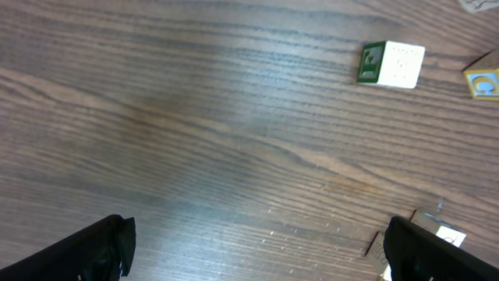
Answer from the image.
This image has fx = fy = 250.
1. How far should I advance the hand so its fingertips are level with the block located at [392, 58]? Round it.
12 centimeters or so.
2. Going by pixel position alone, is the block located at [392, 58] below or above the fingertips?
The block located at [392, 58] appears above the fingertips in the camera image.
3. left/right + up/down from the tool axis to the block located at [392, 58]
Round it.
Move 10 centimeters right and 5 centimeters up.
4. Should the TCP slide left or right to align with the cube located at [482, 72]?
Easy: right.
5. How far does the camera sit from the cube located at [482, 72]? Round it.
The depth is 21 centimeters.
